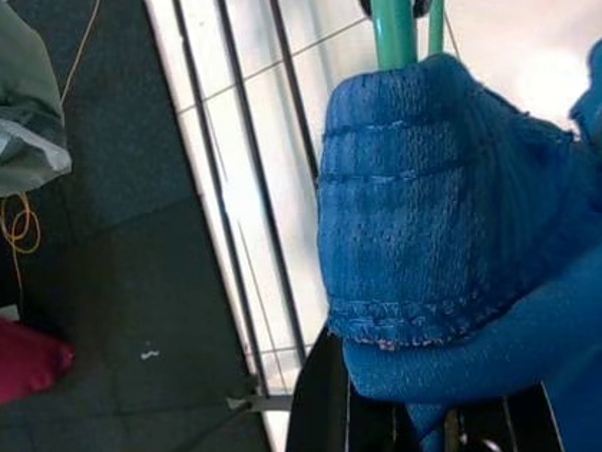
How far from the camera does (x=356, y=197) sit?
0.226ft

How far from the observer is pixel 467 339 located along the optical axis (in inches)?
2.72

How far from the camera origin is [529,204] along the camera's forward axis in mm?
73

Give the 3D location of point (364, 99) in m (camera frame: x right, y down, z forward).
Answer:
(0.008, -0.015, 0.067)

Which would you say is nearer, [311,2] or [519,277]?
[519,277]

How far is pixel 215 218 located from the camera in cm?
116.3

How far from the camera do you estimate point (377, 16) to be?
7.7 cm

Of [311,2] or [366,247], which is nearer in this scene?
[366,247]

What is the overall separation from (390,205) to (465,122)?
0.043ft

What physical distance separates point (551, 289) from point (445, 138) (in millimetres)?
24

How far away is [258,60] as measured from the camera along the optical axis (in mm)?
1065

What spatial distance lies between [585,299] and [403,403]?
0.086 feet

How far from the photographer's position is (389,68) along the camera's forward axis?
0.081 metres

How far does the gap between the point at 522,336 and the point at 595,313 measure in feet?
0.035

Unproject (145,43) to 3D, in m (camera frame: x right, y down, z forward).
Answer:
(-0.322, -0.380, 1.223)

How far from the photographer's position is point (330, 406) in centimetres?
7.2

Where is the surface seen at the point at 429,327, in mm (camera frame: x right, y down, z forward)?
(15, 12, 68)

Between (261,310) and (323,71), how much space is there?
460 millimetres

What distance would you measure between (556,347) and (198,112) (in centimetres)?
113.0

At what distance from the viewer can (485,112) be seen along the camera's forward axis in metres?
0.068

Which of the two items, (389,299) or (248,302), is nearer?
(389,299)
